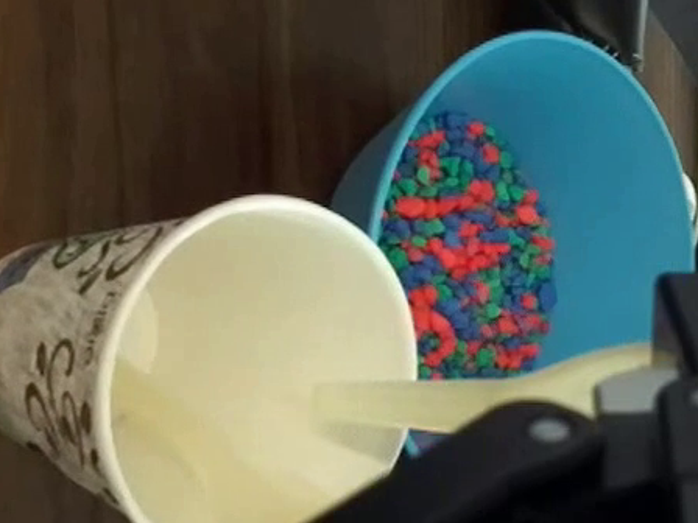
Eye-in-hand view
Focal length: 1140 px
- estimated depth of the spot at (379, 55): 43.1 cm
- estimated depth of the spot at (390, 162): 35.9 cm
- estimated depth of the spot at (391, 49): 43.5 cm
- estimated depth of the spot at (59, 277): 28.8 cm
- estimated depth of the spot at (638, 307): 46.4 cm
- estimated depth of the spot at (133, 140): 37.1 cm
